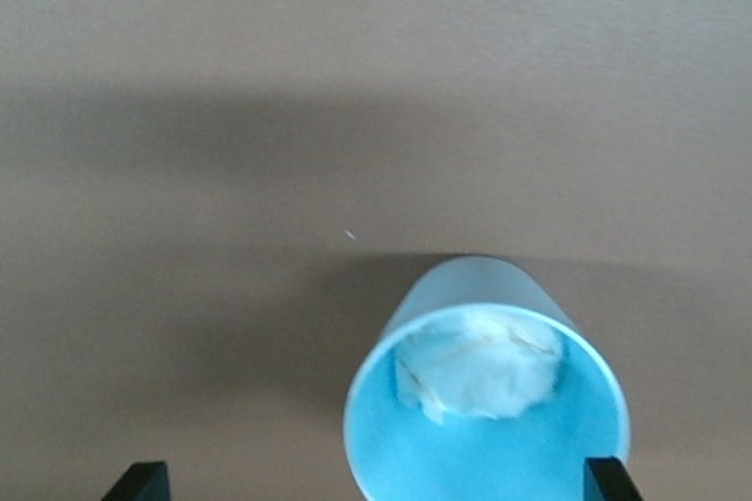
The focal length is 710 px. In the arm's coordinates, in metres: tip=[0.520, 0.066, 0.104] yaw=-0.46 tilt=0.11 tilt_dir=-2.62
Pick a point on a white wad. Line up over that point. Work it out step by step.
White wad: pixel (478, 365)
Where the gripper would land: (407, 334)
Error right in the image ≈ 0.025 m
Error up in the image ≈ -0.010 m
Image right, in the arm's axes = (cos(yaw), sin(yaw)) = (cos(-0.46), sin(-0.46)) = (0.896, -0.444)
Image up, in the arm's axes = (-sin(yaw), cos(yaw)) = (0.444, 0.896)
Move = error right · image right + error up · image up = 0.025 · (0.896, -0.444) + (-0.010) · (0.444, 0.896) = (0.018, -0.020) m
Goal = tip + move = (0.520, 0.066) + (0.018, -0.020) = (0.538, 0.046) m
Distance to move = √(0.018² + (-0.020)²) = 0.027 m
Lined up to begin with (within 0.02 m)? 0.027 ≥ 0.02, so no
